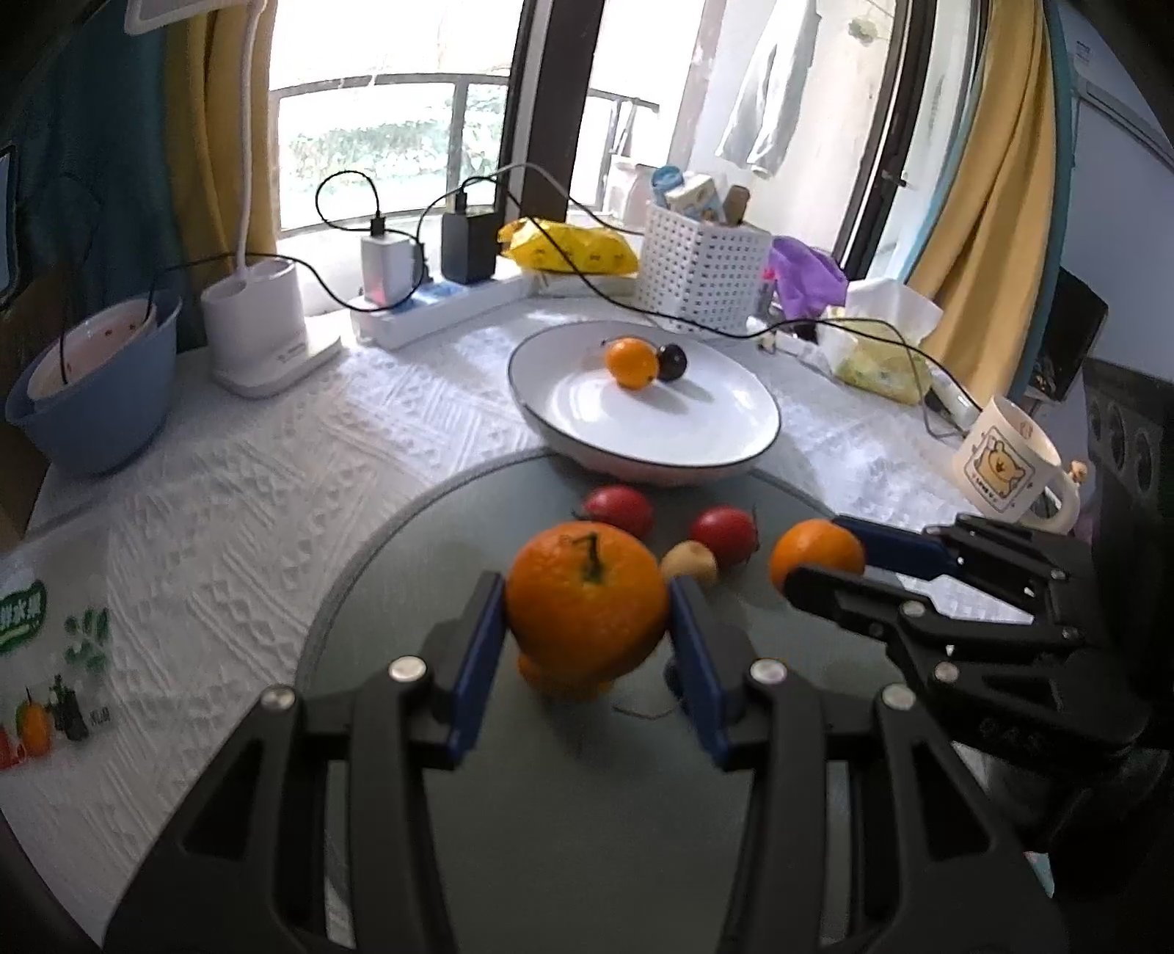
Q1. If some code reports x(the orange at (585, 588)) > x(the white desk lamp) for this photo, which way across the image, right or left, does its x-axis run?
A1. Right.

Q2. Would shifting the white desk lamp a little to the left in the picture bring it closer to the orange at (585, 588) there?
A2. No.

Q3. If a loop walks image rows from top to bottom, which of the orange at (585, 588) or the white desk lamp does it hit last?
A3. The orange.

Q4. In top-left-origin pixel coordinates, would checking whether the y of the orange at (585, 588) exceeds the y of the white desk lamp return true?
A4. Yes.

